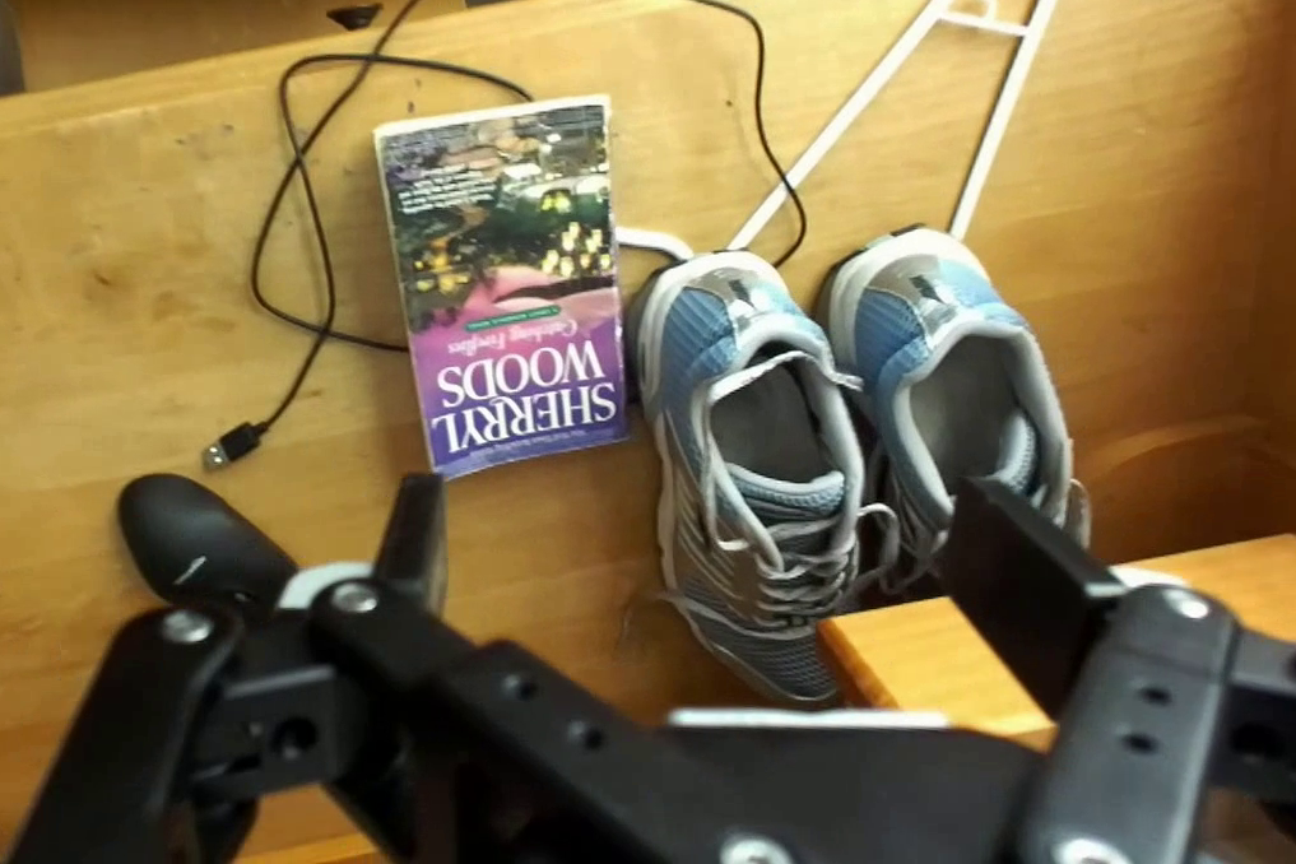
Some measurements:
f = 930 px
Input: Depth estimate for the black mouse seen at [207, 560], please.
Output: Its depth is about 49.7 cm.
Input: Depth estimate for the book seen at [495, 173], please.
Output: Its depth is about 42.1 cm.
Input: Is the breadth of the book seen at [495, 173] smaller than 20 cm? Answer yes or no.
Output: yes
